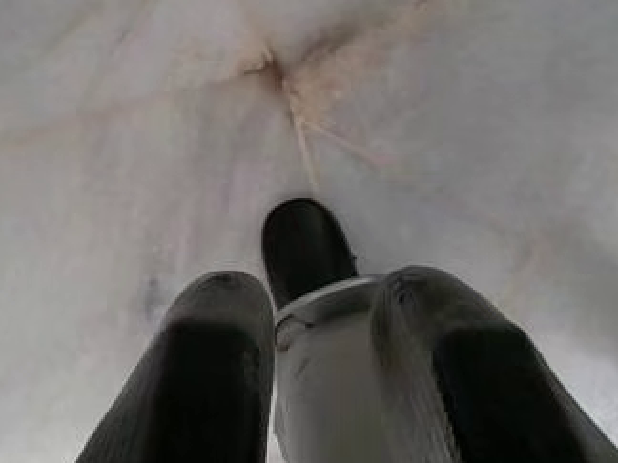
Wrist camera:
Q: Camera-to-surface at (327, 260) range?
A: 638mm, roughly.
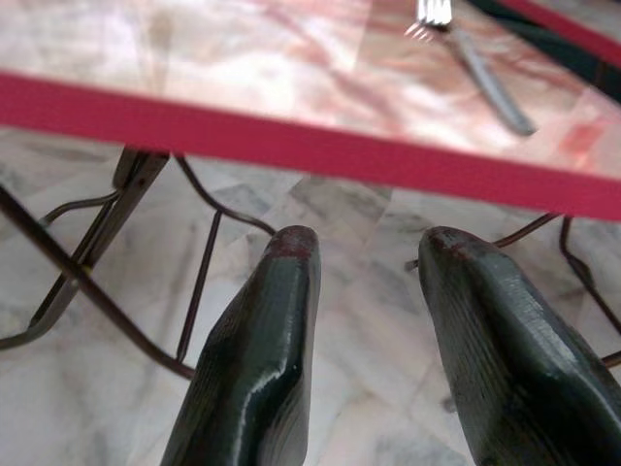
Q: Camera-to-surface at (392, 24) range?
A: 228mm, roughly.
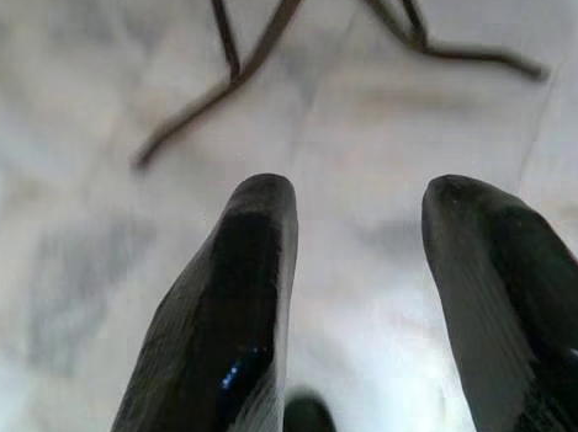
Q: Camera-to-surface at (38, 390) range?
A: 711mm, roughly.
